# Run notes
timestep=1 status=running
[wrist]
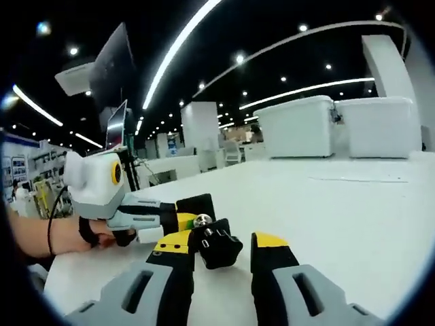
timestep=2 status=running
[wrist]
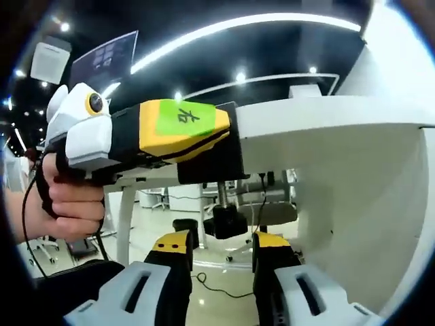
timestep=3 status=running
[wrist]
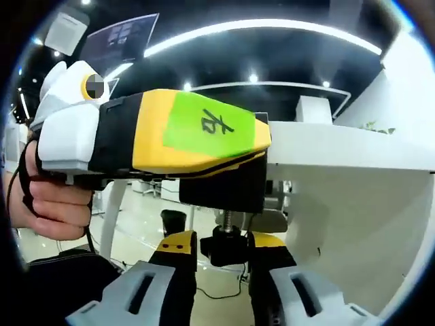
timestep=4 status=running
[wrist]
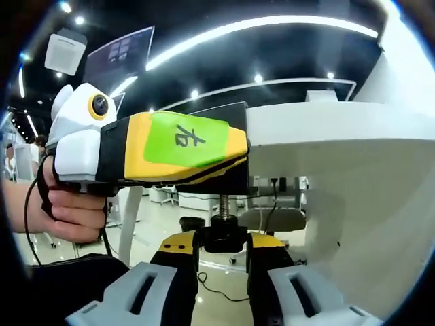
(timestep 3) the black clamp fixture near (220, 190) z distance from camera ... 0.07 m
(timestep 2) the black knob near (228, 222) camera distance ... 0.10 m
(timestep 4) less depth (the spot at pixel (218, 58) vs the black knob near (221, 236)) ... the black knob near (221, 236)
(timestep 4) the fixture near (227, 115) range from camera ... 0.08 m
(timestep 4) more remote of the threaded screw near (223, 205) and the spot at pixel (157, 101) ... the spot at pixel (157, 101)
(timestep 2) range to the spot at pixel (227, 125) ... 0.07 m
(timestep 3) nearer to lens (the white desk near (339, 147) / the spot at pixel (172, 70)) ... the white desk near (339, 147)
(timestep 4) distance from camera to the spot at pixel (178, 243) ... 0.08 m
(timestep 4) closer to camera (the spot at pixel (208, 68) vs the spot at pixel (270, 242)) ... the spot at pixel (270, 242)
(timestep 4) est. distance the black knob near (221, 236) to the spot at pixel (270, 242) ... 0.03 m
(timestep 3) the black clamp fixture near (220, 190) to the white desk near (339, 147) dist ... 0.07 m
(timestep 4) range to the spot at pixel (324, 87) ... 2.53 m
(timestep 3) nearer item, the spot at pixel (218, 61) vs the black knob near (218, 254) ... the black knob near (218, 254)
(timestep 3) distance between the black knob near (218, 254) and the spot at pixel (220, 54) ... 2.98 m
